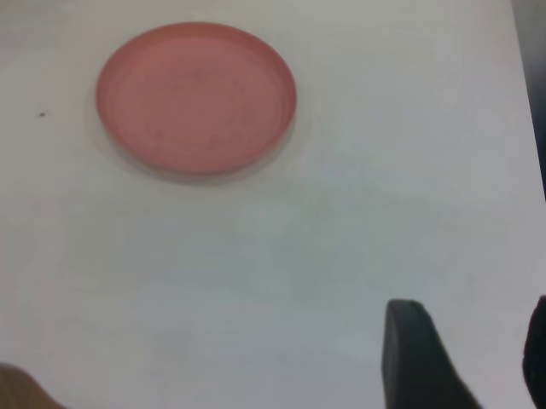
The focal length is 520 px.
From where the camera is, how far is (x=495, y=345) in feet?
1.445

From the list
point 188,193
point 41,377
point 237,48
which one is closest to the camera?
point 41,377

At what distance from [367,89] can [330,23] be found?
0.109 m

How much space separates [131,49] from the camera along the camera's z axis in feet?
1.835

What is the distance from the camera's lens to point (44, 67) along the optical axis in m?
0.560

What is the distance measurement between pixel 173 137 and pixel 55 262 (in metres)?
0.162

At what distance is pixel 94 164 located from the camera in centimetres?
50.4

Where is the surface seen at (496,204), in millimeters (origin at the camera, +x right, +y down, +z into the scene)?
(223, -4, 513)

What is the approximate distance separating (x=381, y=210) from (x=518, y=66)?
0.274 meters

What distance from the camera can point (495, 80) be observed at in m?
0.600

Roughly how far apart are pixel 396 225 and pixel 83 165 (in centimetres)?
30.5

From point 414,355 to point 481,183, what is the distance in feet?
1.537

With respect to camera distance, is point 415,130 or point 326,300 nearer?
point 326,300

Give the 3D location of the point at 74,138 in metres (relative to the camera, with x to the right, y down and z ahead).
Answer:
(-0.192, -0.070, 0.517)

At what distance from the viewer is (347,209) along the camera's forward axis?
0.498 metres

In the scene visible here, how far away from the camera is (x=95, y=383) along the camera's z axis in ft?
1.323

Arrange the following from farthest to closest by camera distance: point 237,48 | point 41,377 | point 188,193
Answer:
point 237,48
point 188,193
point 41,377

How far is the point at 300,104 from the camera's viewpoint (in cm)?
56.1

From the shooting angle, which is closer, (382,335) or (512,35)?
(382,335)

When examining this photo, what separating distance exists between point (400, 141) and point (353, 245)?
137mm

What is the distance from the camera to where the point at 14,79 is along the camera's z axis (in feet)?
1.800

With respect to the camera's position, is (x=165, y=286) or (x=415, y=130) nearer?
(x=165, y=286)

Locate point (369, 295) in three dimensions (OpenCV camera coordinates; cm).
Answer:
(8.9, 7.6, 45.5)
